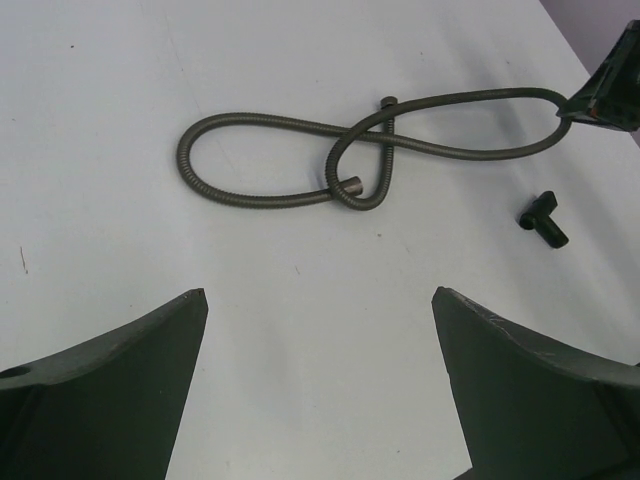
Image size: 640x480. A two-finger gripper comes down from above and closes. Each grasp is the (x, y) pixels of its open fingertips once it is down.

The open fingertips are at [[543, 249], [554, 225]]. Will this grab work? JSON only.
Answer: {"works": true}

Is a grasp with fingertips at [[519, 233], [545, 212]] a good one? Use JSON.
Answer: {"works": false, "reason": "finger_hits_object"}

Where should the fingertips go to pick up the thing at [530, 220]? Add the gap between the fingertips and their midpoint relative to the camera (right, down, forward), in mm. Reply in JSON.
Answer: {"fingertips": [[527, 194], [566, 253]], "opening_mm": 90, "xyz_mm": [290, -26, 505]}

